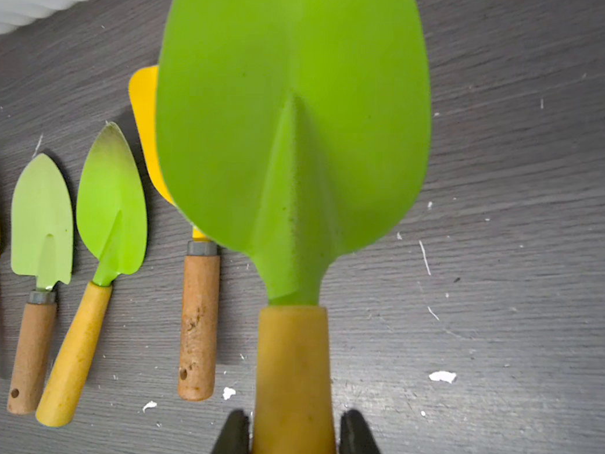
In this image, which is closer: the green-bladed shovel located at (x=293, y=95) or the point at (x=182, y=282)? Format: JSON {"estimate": "green-bladed shovel located at (x=293, y=95)"}
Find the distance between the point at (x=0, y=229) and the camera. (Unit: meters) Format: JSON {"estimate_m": 0.351}
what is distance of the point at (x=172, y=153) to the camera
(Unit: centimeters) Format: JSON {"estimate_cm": 8.9}
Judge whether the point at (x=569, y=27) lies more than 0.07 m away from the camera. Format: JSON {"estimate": true}
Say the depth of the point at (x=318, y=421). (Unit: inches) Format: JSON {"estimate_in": 2.9}
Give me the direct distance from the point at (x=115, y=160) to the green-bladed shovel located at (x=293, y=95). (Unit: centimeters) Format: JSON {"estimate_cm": 21.4}
